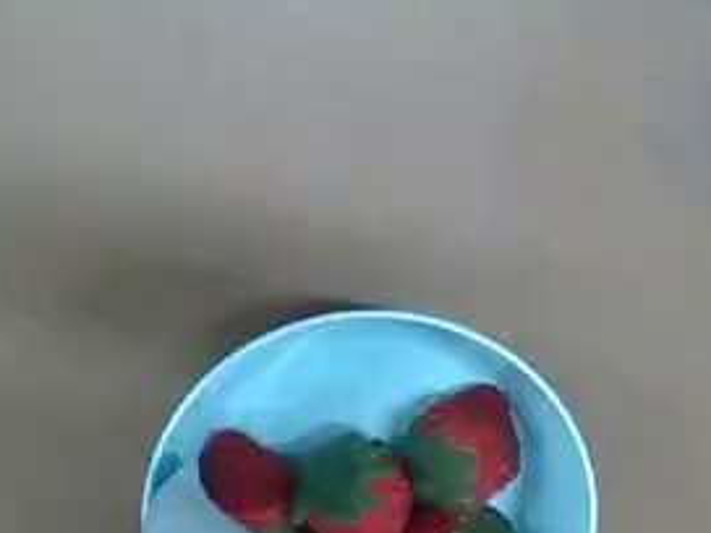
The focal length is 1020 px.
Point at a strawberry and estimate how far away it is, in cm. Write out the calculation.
Position in the image: (458, 450)
Edges: (407, 471), (513, 431)
Size in pixels = sqrt((513 - 407)**2 + (471 - 431)**2) = 113 px
Actual size ~ 3.1 cm
Depth = focal length * actual size / size in pixels = 1020 * 3.1 / 113 = 28.0 cm
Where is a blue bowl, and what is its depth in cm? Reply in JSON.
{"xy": [354, 369], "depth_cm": 29.2}
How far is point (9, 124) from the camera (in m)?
0.274
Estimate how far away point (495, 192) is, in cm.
29.7
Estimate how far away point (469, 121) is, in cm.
29.1
